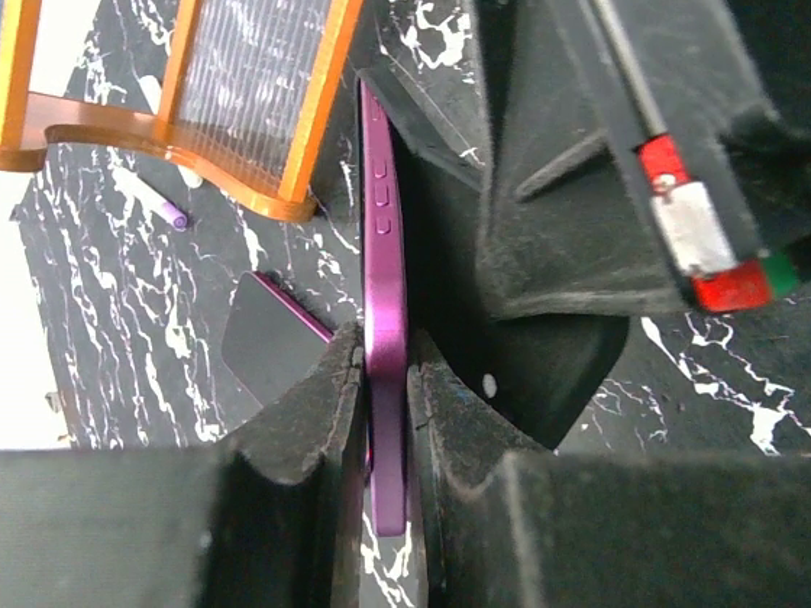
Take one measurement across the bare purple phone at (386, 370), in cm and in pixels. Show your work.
True size: about 10.0 cm
Opposite edges: (383, 110), (388, 534)
Size in the image = sqrt((388 - 383)^2 + (534 - 110)^2) = 424 px
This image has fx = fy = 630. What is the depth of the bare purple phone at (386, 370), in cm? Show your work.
Distance = focal length * true size / size in the image = 630 * 10.0 / 424 = 14.9 cm
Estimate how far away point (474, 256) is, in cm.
14.7
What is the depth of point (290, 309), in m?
0.370
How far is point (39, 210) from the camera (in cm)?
71.0
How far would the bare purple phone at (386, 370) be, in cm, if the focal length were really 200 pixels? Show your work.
Distance = focal length * true size / size in the image = 200 * 10.0 / 424 = 4.7 cm
